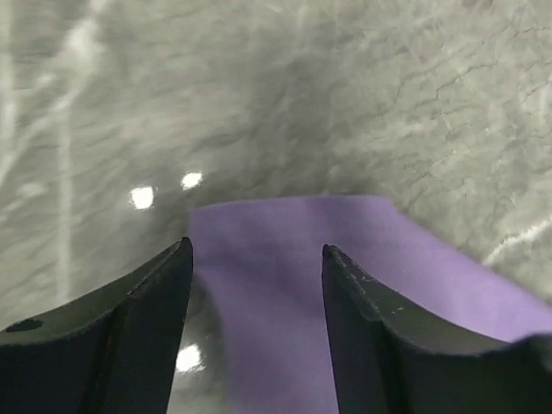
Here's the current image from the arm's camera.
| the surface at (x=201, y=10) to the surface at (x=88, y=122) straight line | 5.8 centimetres. |
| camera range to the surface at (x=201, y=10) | 15.0 centimetres. |
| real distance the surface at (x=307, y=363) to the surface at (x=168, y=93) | 12.0 centimetres. |
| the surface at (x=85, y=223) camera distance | 15.4 centimetres. |
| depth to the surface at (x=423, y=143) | 16.5 centimetres. |
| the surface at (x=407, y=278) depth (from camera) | 17.1 centimetres. |
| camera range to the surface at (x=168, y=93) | 15.2 centimetres. |
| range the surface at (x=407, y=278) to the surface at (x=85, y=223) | 12.8 centimetres. |
